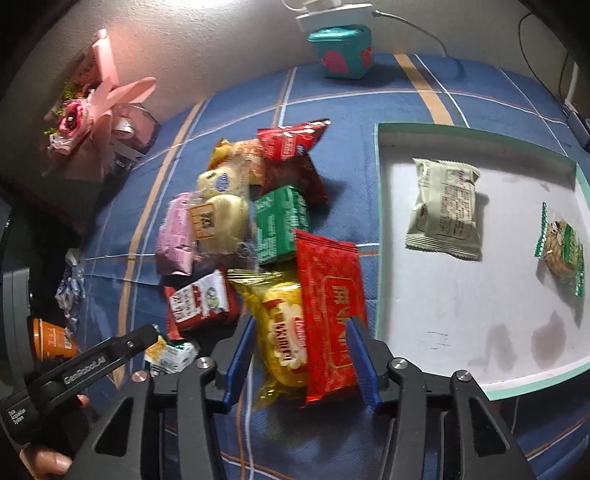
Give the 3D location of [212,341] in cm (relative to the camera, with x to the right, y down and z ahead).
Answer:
(-8.3, 7.9, 19.6)

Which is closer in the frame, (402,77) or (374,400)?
(374,400)

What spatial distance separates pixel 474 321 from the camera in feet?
0.432

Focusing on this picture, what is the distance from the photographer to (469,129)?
0.151 meters

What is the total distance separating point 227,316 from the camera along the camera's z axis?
0.184 meters

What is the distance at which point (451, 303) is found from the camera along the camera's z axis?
143mm

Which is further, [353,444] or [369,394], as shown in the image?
[353,444]

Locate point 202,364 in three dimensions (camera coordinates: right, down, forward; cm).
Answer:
(-3.6, 4.0, 7.4)

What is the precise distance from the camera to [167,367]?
0.176 m

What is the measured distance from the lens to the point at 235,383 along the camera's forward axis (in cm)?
7.2

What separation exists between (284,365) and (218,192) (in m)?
0.151

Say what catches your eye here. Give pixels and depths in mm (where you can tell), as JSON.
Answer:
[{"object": "teal box", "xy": [343, 52]}, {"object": "dark red bag", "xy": [291, 155], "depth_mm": 181}, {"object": "pink bouquet", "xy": [92, 122]}, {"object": "red packet", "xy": [328, 292], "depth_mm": 147}, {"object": "orange cup", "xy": [50, 338]}, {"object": "yellow packet", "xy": [284, 332], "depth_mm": 137}]

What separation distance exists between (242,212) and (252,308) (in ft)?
0.284

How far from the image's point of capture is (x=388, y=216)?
180 mm

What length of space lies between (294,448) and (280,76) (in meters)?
0.539

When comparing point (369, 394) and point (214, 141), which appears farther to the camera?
point (214, 141)

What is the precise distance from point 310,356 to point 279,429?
9.3cm

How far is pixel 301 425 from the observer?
148mm
